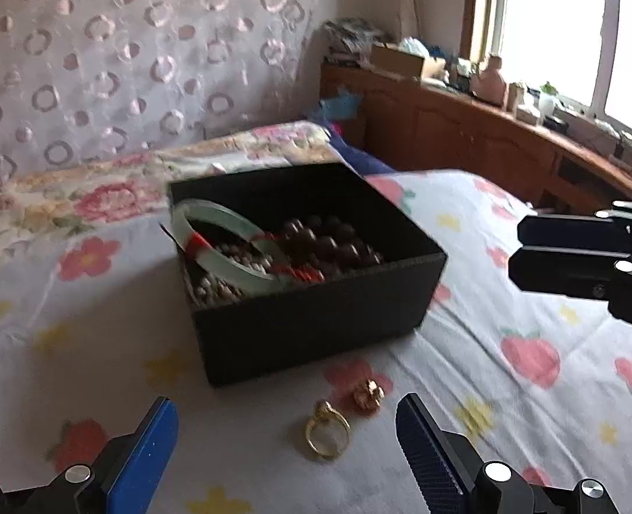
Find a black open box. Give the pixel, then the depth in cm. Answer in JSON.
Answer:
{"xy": [324, 313], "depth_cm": 16.1}

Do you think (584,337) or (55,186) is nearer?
(584,337)

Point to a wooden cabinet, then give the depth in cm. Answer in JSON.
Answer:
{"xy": [464, 131], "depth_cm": 138.2}

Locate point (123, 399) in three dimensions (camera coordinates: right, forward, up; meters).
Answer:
(-0.097, 0.151, -0.070)

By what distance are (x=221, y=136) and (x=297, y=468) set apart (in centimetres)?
211.1

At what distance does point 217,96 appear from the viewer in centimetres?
184.9

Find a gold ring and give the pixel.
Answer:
[325, 434]

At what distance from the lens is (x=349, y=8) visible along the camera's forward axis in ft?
6.268

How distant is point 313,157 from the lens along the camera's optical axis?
116.1 cm

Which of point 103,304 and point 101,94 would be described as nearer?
point 103,304

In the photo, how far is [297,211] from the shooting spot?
265mm

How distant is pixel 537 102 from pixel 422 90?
54.7cm

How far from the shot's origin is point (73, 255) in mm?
243

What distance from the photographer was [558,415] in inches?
6.36

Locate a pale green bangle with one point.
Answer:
(224, 245)

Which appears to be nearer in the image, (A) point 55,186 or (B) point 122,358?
(B) point 122,358

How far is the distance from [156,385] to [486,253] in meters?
0.275

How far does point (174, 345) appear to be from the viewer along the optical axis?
0.602 feet

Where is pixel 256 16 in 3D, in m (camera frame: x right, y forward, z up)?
(-0.296, 1.671, 1.364)

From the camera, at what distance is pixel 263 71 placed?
73.89 inches

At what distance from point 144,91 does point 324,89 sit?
1.075 metres
